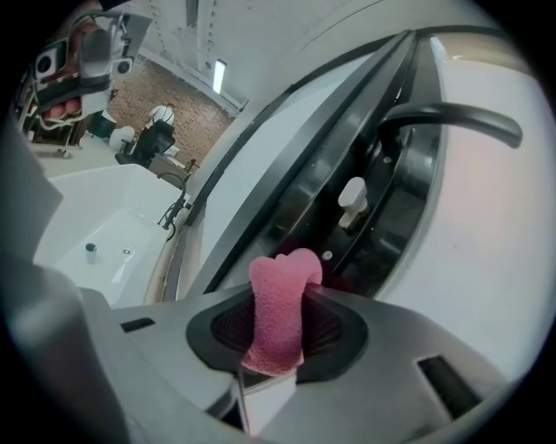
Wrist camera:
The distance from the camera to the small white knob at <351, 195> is 8.5 cm.
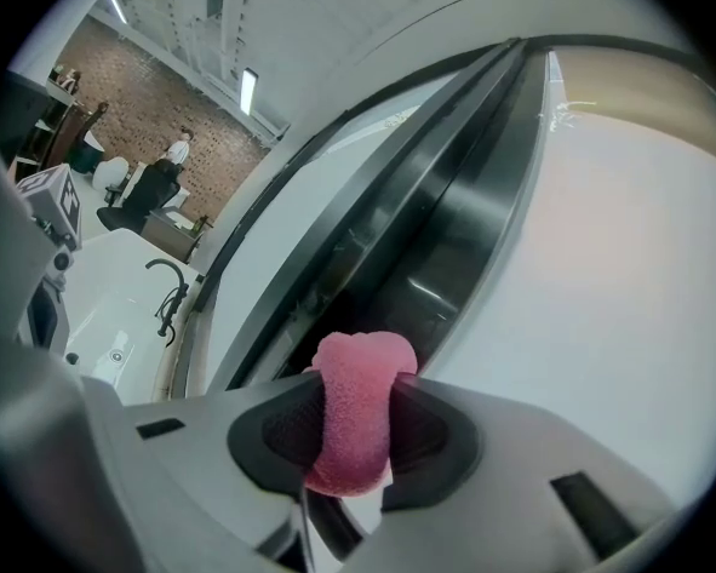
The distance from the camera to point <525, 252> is 10.5 cm.
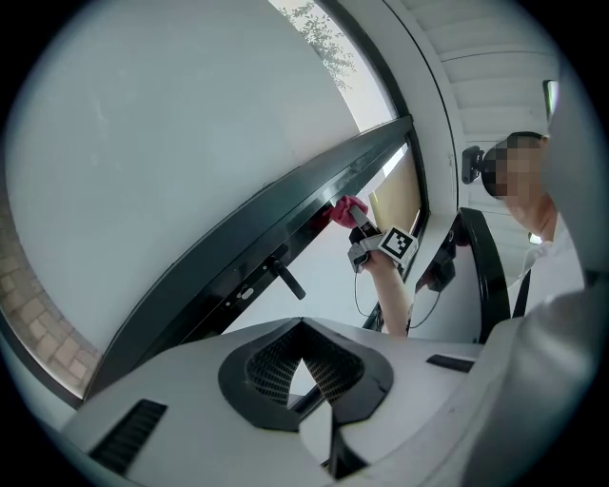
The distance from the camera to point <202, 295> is 20.8 cm.
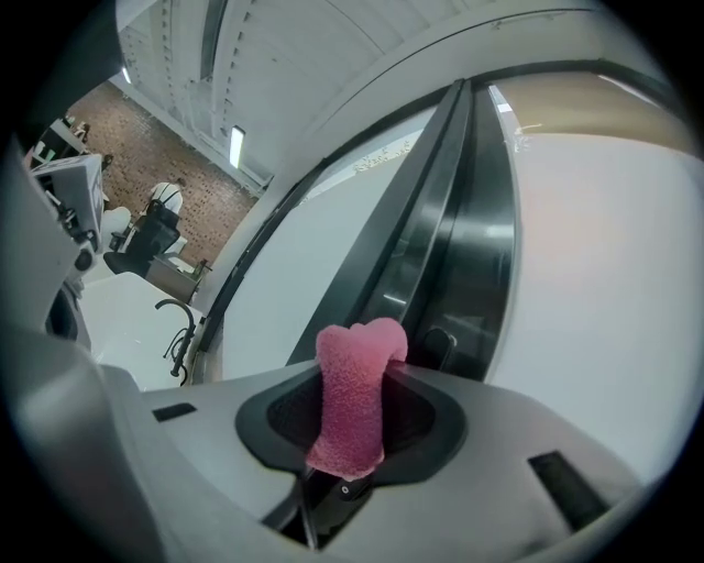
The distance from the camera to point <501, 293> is 11.8 cm.
